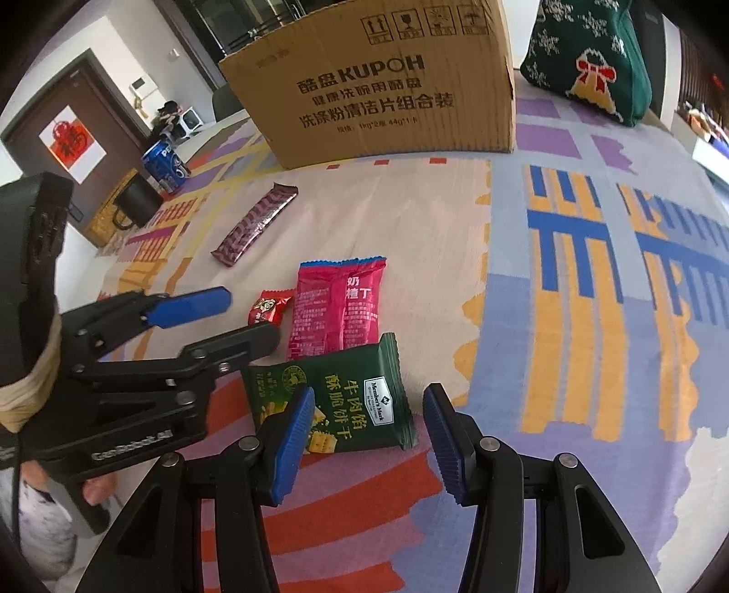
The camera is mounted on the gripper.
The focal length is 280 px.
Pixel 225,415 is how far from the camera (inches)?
Approximately 6.1 in.

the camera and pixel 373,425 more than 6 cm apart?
Yes

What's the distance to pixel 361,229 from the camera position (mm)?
Around 190 mm.

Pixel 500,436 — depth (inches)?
Roughly 4.2 in from the viewpoint.

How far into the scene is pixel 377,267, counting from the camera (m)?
Its depth is about 0.156 m.

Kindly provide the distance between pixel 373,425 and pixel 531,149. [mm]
Estimated: 245 mm.

